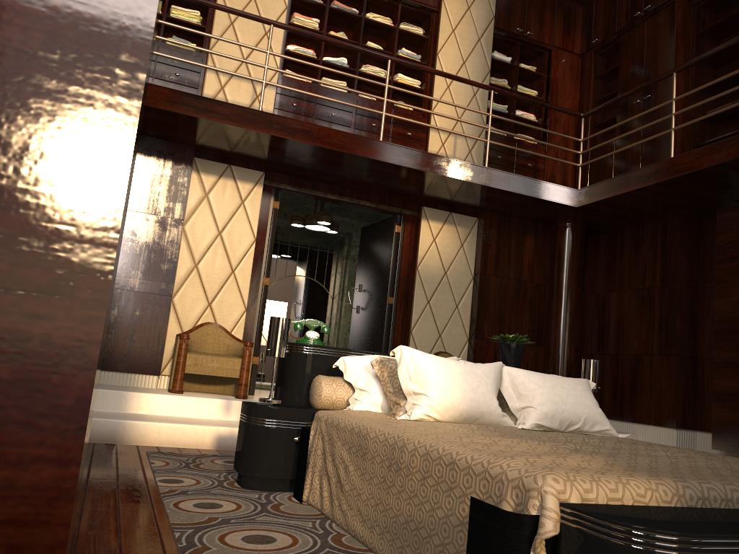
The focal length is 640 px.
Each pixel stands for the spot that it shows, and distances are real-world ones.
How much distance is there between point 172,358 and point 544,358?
3.33 metres

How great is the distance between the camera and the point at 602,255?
645 cm

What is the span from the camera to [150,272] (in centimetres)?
490

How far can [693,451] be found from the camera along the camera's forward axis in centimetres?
234

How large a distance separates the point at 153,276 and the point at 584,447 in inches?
149

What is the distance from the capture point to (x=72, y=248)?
60cm

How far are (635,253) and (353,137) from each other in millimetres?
2966

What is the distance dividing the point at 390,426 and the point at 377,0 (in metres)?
5.18

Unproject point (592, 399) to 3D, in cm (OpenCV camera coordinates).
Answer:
(97, 54, 279)

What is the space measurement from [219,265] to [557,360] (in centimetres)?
311

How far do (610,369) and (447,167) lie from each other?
258 cm

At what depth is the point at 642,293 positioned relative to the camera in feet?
19.3

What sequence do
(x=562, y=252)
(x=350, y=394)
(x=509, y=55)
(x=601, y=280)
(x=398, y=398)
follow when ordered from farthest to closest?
(x=509, y=55)
(x=601, y=280)
(x=562, y=252)
(x=350, y=394)
(x=398, y=398)

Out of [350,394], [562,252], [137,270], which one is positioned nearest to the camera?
[350,394]

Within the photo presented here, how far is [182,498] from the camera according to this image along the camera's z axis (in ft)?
7.97

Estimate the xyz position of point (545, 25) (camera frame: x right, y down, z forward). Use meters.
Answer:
(1.86, -2.66, 6.77)

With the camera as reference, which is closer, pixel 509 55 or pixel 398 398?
pixel 398 398

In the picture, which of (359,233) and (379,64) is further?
(359,233)

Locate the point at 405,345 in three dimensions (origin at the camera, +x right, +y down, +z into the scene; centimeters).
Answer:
(33, 62, 582)

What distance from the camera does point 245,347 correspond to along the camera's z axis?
4716 millimetres

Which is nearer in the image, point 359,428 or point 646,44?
point 359,428

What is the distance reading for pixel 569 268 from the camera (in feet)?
19.5

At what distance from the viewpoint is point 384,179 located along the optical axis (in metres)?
5.48
